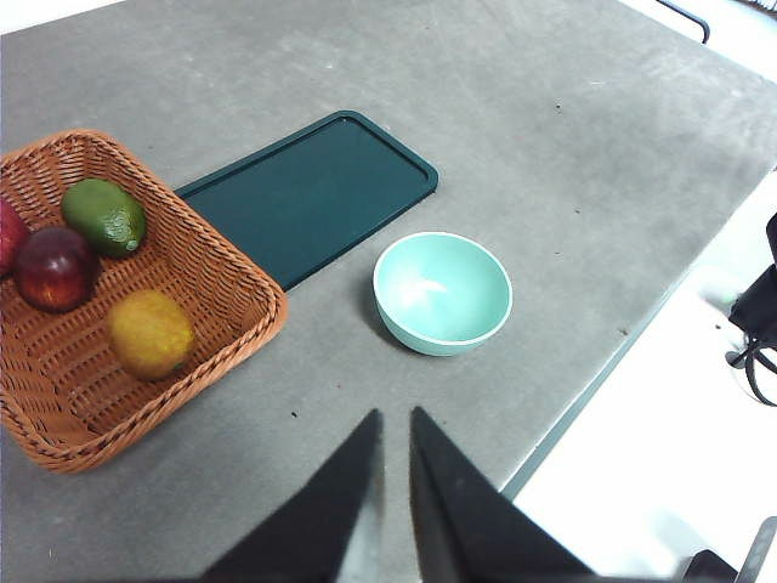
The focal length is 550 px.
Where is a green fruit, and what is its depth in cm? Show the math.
Position in the image: (106, 216)
Edge pixels: (73, 185), (138, 247)
Apparent span = √((138 − 73)² + (247 − 185)²) = 90 px
True span ≈ 7.5 cm
Depth = focal length × true span ÷ apparent span = 550 × 7.5 ÷ 90 = 45.8 cm
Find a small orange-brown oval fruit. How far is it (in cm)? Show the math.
Position in the image: (151, 333)
Edge pixels: (129, 294), (171, 371)
Apparent span = √((171 − 129)² + (371 − 294)²) = 88 px
True span ≈ 6.7 cm
Depth = focal length × true span ÷ apparent span = 550 × 6.7 ÷ 88 = 41.9 cm
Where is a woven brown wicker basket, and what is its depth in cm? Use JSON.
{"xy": [232, 273], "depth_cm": 44.4}
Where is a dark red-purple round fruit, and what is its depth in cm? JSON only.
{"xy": [56, 269], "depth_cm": 41.7}
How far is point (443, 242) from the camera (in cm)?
50.8
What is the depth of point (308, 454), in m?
0.419
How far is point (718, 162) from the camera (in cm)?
71.7
